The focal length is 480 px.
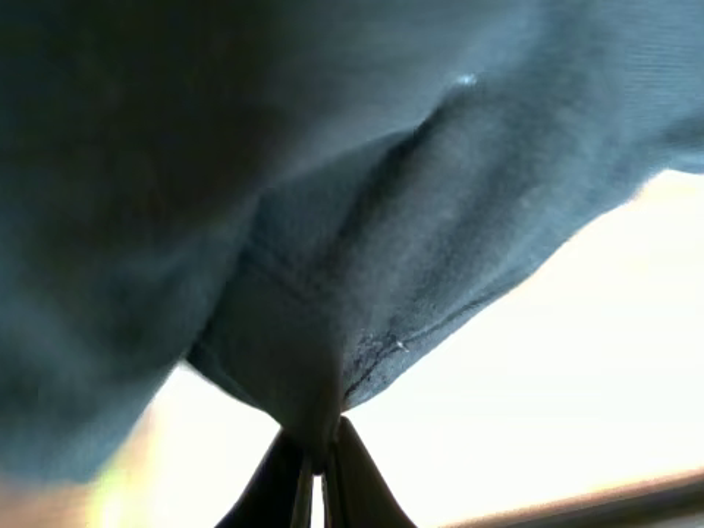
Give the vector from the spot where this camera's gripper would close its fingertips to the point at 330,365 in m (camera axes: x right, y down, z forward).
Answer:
(0.002, -0.010, 0.016)

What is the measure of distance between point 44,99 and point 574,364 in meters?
0.157

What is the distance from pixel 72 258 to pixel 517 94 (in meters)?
0.097

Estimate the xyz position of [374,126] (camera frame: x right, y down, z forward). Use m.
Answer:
(0.004, -0.028, 0.099)

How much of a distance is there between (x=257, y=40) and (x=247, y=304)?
55mm

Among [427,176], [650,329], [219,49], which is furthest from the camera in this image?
[650,329]

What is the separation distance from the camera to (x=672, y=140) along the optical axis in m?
0.113

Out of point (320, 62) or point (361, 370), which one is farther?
point (361, 370)

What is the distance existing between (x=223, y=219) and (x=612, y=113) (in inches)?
3.43

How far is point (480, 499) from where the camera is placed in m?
0.204

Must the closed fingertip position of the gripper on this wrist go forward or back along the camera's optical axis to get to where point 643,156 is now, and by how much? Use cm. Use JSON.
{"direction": "forward", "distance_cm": 1.8}

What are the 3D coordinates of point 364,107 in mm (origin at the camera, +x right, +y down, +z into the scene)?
(2, -31, 95)

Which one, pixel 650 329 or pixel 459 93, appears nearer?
pixel 459 93

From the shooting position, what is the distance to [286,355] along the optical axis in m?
0.109

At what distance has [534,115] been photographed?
0.104 meters

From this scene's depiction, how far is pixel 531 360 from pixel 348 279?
0.072 metres

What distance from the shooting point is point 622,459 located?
215 millimetres

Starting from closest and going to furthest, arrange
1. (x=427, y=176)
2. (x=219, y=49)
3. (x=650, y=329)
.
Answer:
(x=219, y=49) → (x=427, y=176) → (x=650, y=329)

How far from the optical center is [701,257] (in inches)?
5.36

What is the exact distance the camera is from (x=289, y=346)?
0.357ft

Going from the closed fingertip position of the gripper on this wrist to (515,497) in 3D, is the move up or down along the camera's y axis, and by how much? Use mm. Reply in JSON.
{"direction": "down", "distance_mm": 69}

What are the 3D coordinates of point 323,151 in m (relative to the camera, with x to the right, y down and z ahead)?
(-0.006, -0.023, 0.098)

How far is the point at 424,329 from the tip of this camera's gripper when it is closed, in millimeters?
40

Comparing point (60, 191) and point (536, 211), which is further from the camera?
point (536, 211)

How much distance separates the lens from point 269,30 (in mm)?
83

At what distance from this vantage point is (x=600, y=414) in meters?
0.182
